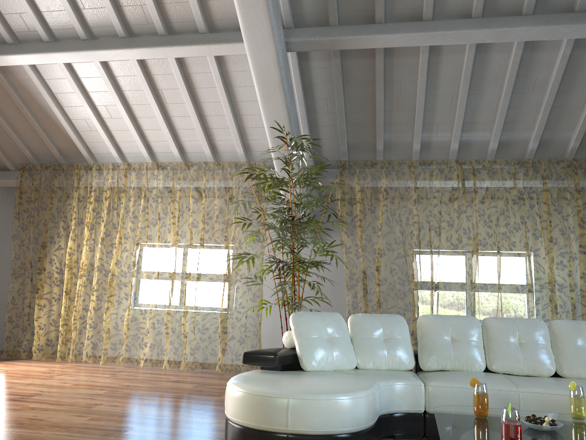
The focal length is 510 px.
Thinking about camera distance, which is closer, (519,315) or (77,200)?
(519,315)

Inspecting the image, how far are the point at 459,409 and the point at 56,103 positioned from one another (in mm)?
5537

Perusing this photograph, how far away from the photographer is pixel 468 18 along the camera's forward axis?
4.62 metres

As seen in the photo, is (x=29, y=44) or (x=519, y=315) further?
(x=519, y=315)

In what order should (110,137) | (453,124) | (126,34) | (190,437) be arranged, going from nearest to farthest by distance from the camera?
(190,437), (126,34), (453,124), (110,137)

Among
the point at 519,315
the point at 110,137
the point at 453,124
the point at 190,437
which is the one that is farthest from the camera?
the point at 519,315

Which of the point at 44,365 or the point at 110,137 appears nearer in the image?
the point at 44,365

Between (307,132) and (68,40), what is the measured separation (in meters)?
2.73

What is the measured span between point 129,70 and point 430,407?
4.52 metres

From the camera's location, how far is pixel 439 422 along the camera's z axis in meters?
2.41

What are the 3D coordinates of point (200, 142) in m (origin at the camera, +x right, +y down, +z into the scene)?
(-1.17, -0.97, 6.38)

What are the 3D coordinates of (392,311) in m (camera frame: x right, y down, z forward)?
(2.25, 2.05, 11.42)

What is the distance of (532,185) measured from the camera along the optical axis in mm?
10812

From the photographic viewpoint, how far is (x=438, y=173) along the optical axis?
457 inches

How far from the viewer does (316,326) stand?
362 cm

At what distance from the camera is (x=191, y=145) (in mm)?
6433

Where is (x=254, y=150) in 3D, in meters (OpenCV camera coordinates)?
(-0.49, -0.87, 6.38)

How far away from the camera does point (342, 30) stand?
469 centimetres

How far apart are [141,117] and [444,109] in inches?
139

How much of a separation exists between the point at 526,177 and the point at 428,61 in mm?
6949

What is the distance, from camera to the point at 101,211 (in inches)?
624

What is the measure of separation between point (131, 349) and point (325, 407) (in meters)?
12.9

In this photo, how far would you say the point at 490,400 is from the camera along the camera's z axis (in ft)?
10.6
